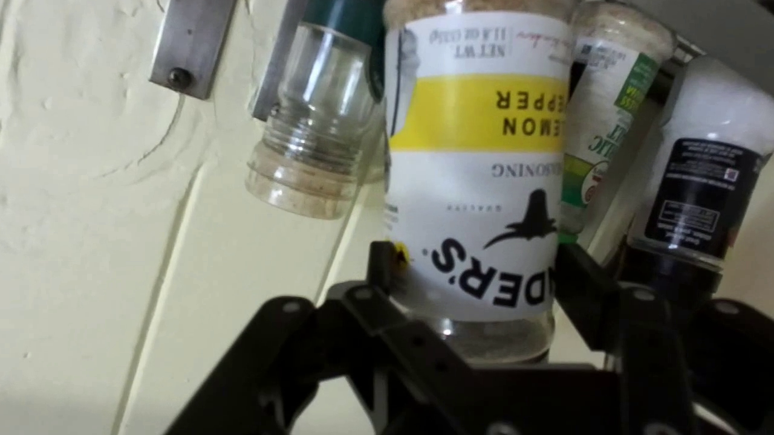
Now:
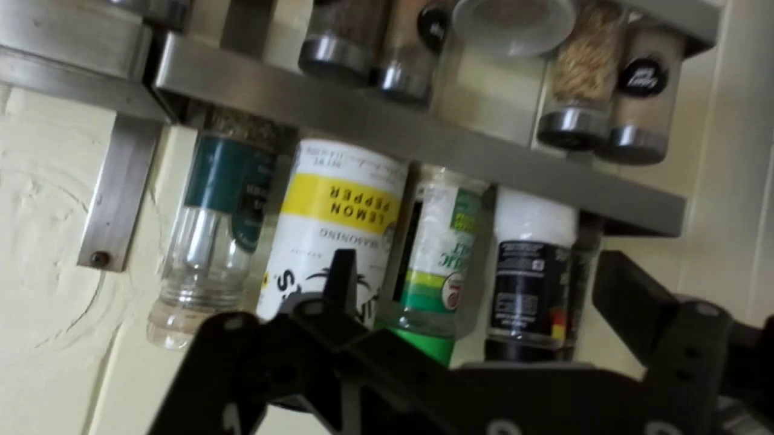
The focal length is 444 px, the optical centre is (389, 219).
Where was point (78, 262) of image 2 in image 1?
[152, 78]
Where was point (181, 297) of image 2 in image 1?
[291, 144]
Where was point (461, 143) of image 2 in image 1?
out of view
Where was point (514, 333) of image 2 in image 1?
[672, 247]
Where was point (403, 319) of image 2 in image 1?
hidden
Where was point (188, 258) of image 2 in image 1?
[305, 96]
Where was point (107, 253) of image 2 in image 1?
[189, 72]
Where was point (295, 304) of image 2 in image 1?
on the gripper
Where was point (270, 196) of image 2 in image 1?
hidden
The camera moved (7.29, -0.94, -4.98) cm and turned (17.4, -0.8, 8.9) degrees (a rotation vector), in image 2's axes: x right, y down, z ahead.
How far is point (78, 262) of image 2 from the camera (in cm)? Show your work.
Same point in image 1: (152, 78)
Lens distortion: small
Without the rotation = (152, 78) rotated by (-17.4, 0.8, -8.9) degrees = (160, 253)
Parallax in x = 160 - 78 = 82 px
Pixels from centre = 160 - 389 = -229 px
Depth = (focal length * move right - pixels from centre * move ahead) / parallax = (444 * 7.29 - (-229) * (-4.98)) / 82 = (3236.76 - 1140.42) / 82 = 2096.34 / 82 = 25.6 cm
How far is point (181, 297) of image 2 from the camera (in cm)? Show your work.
Same point in image 1: (291, 144)
Lens distortion: small
Without the rotation = (291, 144) rotated by (-17.4, 0.8, -8.9) degrees = (298, 295)
Parallax in x = 298 - 181 = 117 px
Pixels from centre = 298 - 389 = -91 px
Depth = (focal length * move right - pixels from centre * move ahead) / parallax = (444 * 7.29 - (-91) * (-4.98)) / 117 = (3236.76 - 453.18) / 117 = 2783.58 / 117 = 23.8 cm
